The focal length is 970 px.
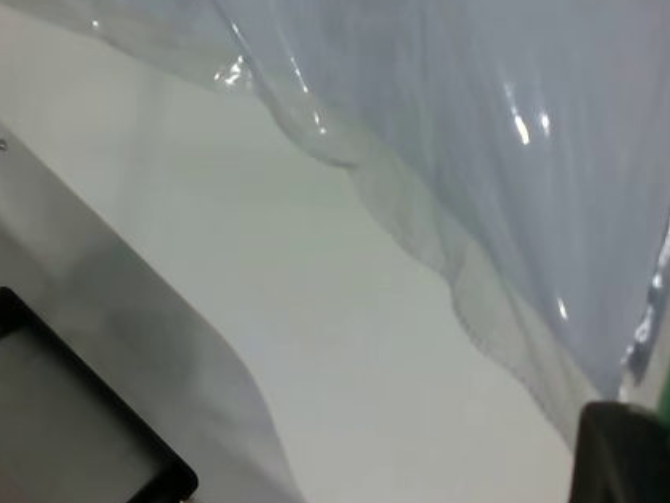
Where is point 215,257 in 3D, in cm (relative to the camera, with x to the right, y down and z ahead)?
(-3.3, 0.2, 26.3)

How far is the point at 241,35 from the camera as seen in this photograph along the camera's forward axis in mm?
234

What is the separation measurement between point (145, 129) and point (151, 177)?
13 mm

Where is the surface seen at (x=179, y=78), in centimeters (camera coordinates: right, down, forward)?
(-4.0, -4.5, 24.6)

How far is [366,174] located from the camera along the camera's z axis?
235 mm

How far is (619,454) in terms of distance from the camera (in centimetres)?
11.9

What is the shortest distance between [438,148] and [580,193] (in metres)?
0.033

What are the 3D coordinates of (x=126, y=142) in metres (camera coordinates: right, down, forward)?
(-0.057, -0.030, 0.261)

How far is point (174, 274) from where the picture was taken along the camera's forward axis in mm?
271

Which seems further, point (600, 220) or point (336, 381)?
point (336, 381)

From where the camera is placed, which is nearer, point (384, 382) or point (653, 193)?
point (653, 193)

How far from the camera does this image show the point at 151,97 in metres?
0.252

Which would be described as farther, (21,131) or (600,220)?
(21,131)

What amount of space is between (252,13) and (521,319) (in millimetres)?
97

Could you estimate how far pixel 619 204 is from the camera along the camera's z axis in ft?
0.691

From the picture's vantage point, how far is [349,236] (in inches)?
9.57

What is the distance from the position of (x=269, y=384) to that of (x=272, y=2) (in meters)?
0.106

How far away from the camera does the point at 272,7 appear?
0.228 m

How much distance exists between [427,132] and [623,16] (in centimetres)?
4.9

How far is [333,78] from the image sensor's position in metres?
0.229

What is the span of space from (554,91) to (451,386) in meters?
0.080
